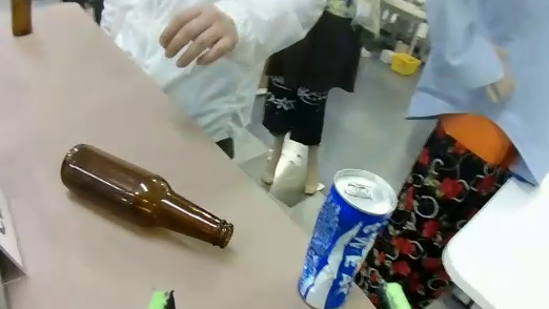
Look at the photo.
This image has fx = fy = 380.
1. Is the breadth of the brown bottle @ (104, 179) smaller than 3 inches? (yes/no)
Yes
2. Set the gripper width for the can @ (359, 205): how wide is it in inches?
The width of the can @ (359, 205) is 1.9 inches.
3. What distance separates the can @ (359, 205) from the camera in inches?
Seen from the camera, the can @ (359, 205) lies at a depth of 10.6 inches.
4. Does the basket @ (403, 63) or the brown bottle @ (104, 179) sit farther from the camera?
Of the pair the basket @ (403, 63) and the brown bottle @ (104, 179), the one farther out is the basket.
